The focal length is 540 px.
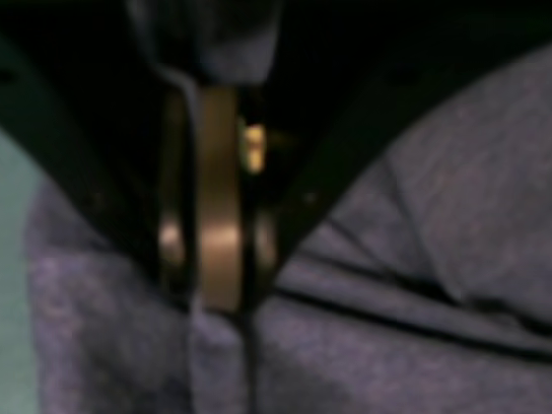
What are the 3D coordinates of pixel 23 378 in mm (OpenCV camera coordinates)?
(-51, 35, 103)

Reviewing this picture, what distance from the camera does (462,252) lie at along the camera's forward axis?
0.158 metres

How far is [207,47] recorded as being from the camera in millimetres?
116

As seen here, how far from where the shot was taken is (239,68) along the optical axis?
4.67 inches

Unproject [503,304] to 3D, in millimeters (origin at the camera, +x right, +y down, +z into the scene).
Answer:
(65, 29, 166)

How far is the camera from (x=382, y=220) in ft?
0.481

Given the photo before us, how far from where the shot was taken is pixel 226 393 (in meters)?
0.112

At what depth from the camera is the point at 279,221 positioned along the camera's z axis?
0.087m

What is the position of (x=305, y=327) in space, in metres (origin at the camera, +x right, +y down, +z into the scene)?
(0.007, 0.029, 0.129)

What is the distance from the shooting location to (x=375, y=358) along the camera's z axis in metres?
0.134

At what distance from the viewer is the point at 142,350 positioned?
0.105 meters

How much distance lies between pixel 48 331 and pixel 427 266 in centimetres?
10.1

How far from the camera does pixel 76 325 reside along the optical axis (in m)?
0.095
